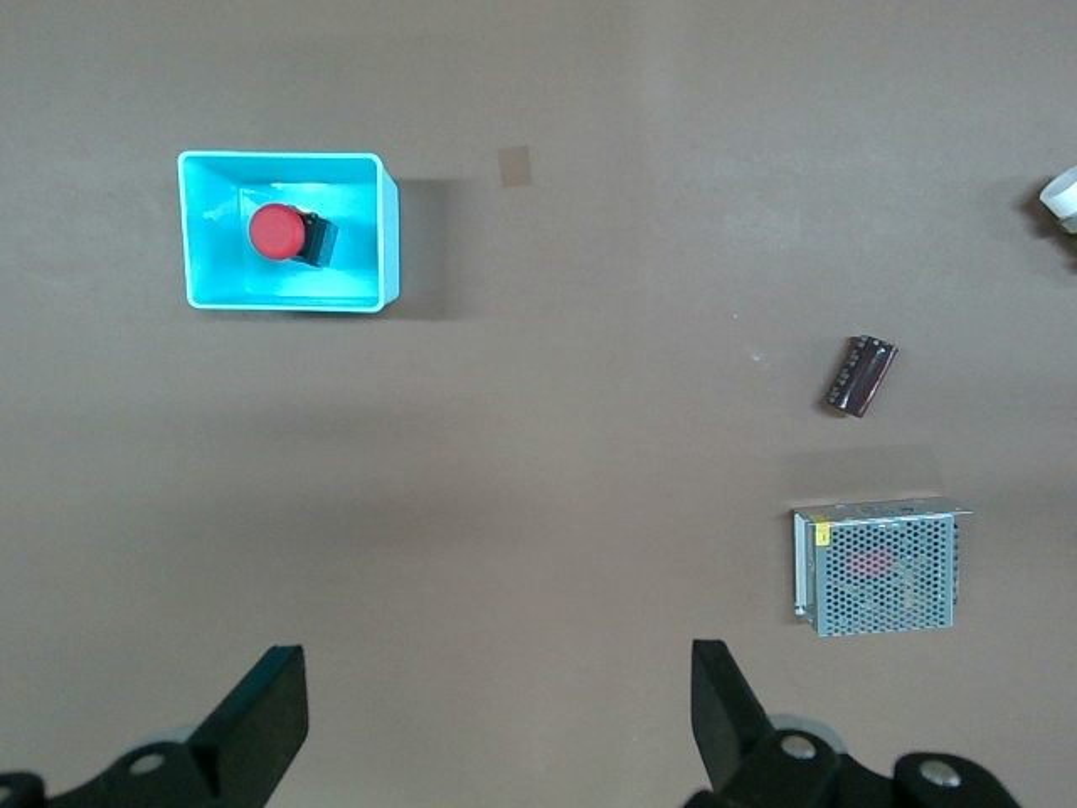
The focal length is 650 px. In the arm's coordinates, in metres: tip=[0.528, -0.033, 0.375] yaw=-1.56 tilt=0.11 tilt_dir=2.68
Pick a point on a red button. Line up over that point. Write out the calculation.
Red button: at (278, 234)
Where the gripper would land: (554, 401)
Offset right in the image ≈ -0.186 m
Offset up in the image ≈ 0.132 m
Image right, in the arm's axes = (cos(yaw), sin(yaw)) = (cos(-1.56), sin(-1.56)) = (0.011, -1.000)
Image up, in the arm's axes = (-sin(yaw), cos(yaw)) = (1.000, 0.011)
Move = offset right · image right + offset up · image up = -0.186 · (0.011, -1.000) + 0.132 · (1.000, 0.011) = (0.130, 0.187) m
Goal = tip + move = (0.528, -0.033) + (0.130, 0.187) = (0.658, 0.154) m
Length of the move = √(0.130² + 0.187²) = 0.228 m
Lined up before the move (within 0.02 m)? 0.228 ≥ 0.02, so no
